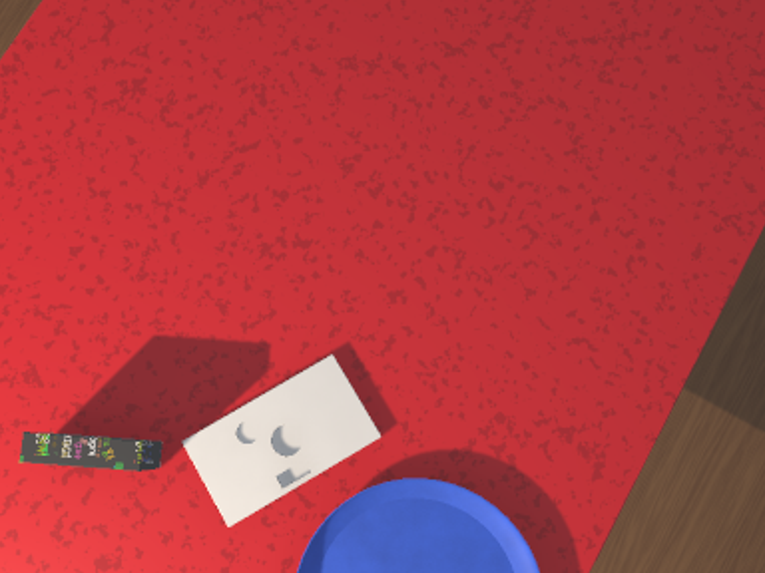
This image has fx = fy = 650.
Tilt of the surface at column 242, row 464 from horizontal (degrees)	0
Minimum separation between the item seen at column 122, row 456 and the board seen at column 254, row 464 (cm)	2.1
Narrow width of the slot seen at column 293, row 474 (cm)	1.4
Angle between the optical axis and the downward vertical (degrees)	15
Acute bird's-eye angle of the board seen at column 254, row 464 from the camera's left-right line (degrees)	31
